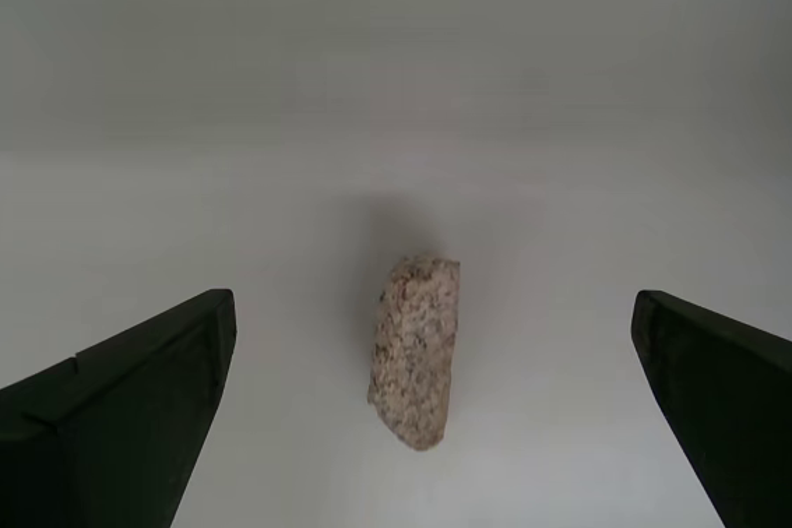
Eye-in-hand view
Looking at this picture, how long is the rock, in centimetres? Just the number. 6.0
